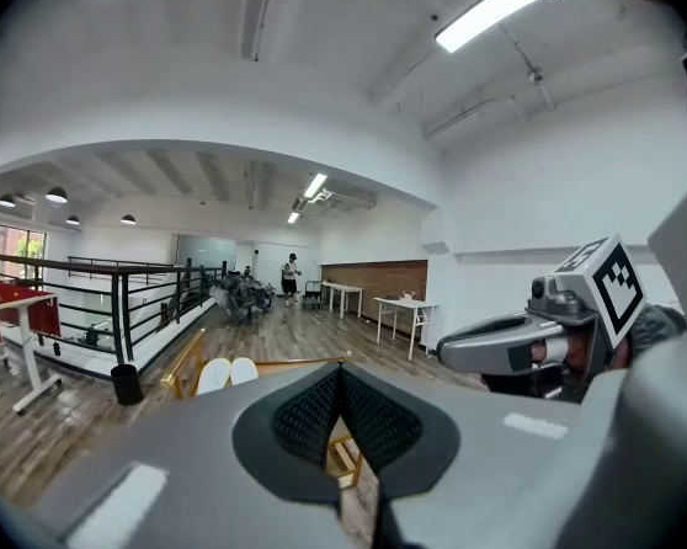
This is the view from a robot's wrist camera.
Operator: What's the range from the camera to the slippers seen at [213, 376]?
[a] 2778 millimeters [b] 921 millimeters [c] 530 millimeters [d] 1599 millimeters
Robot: c
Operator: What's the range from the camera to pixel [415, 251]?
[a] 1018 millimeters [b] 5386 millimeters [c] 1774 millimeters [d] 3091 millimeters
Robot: d
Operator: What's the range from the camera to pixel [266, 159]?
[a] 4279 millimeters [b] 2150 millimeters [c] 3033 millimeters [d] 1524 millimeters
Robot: d
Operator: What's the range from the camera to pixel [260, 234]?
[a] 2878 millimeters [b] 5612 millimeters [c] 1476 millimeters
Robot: b
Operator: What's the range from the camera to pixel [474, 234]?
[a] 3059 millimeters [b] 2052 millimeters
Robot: b
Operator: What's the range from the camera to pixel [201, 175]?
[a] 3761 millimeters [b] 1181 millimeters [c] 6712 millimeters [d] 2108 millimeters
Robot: a
